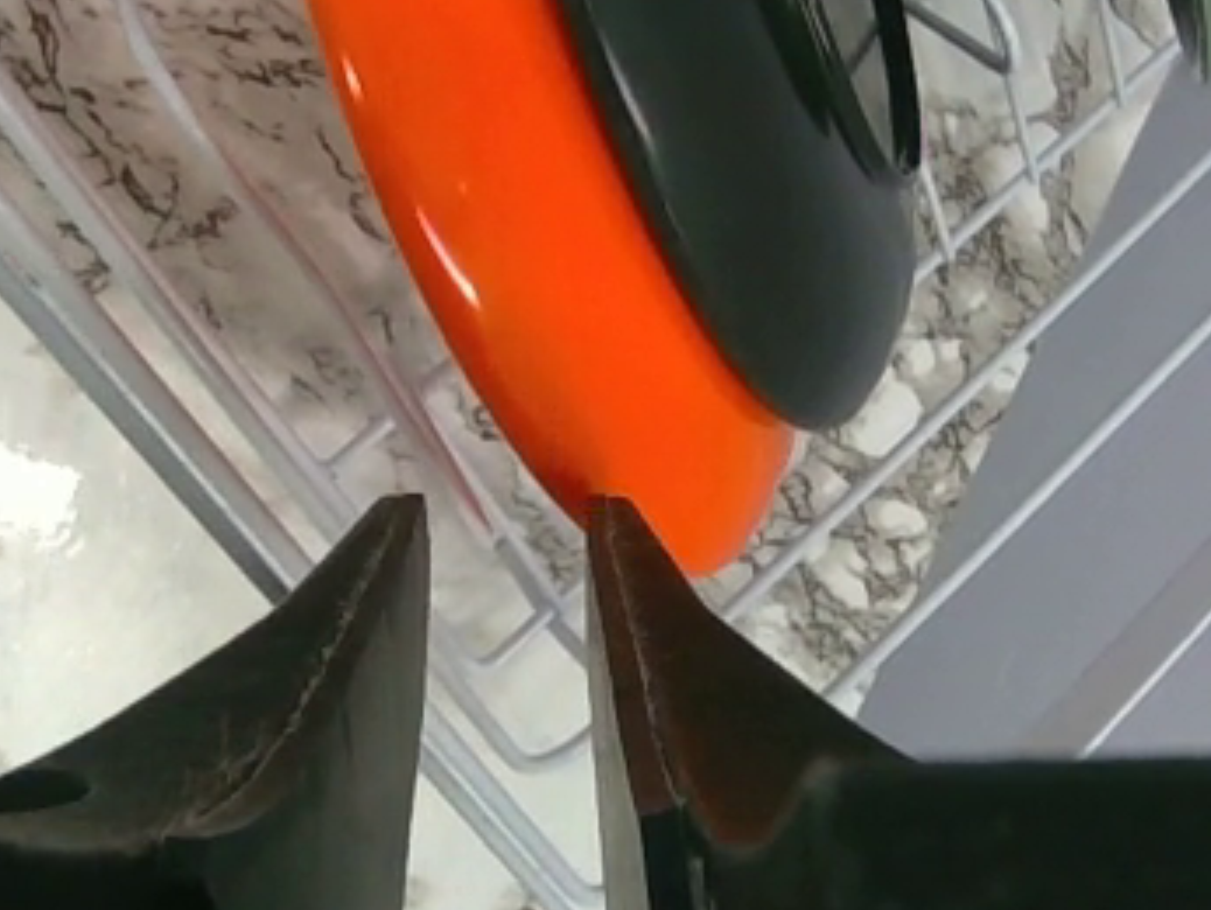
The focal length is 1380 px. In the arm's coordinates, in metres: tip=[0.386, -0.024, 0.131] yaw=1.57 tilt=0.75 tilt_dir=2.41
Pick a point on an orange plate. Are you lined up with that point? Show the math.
Orange plate: at (561, 313)
Where the gripper would land, going straight down: (178, 275)
Offset right in the image ~ 0.009 m
Offset up in the image ~ 0.023 m, ignoring height (the point only appears below the landing spot because of the viewpoint)
Image right, in the arm's axes = (cos(yaw), sin(yaw)) = (cos(1.57), sin(1.57)) = (0.001, 1.000)
Image up, in the arm's axes = (-sin(yaw), cos(yaw)) = (-1.000, 0.001)
Move = offset right * image right + offset up * image up = 0.009 * (0.001, 1.000) + 0.023 * (-1.000, 0.001) = (-0.023, 0.009) m
Goal = tip + move = (0.386, -0.024) + (-0.023, 0.009) = (0.363, -0.015) m
Distance to move = sqrt((-0.023)**2 + 0.009**2) = 0.025 m
Lined up (within 0.02 m)? 0.025 >= 0.02, so no
